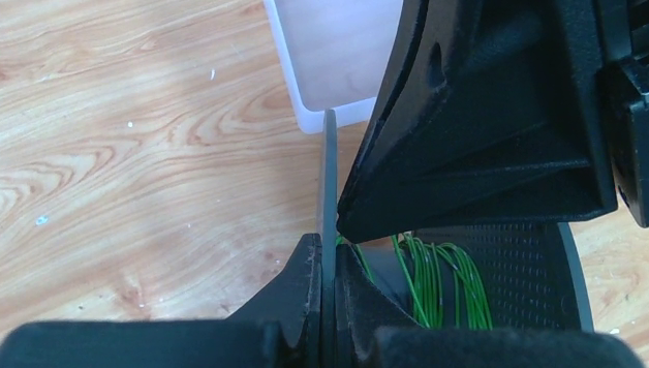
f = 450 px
Prompt: Distance of the point at column 32, row 181 from the lens in cm?
Response: Approximately 29.2 cm

Prompt: Guess how far the point at column 238, row 74 is from the lens. Answer in cm.
Response: Approximately 30.9 cm

Prompt: Would the point at column 174, row 224 be more than 18 cm from the camera in this shot? Write 1 for yes and 0 for no.
Response: 1

Prompt: What's the distance to the point at column 203, row 259 from the camera position in cm?
Response: Approximately 29.6 cm

Prompt: For this image, determine the depth of the point at column 141, row 149. Answer in cm.
Response: Approximately 30.0 cm

